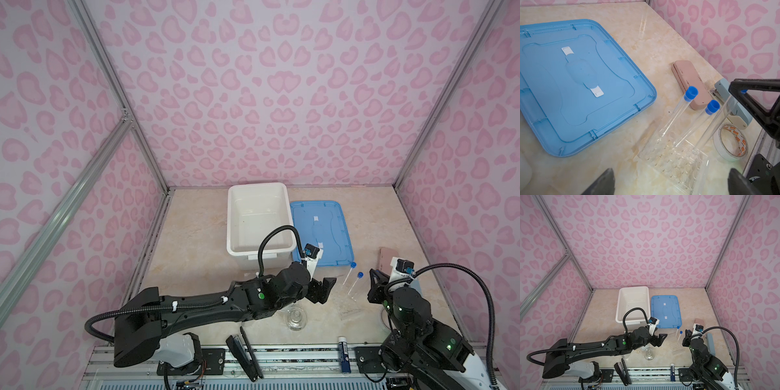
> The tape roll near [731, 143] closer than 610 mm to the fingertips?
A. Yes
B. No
A
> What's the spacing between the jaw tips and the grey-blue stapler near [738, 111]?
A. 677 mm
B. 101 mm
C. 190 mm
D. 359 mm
D
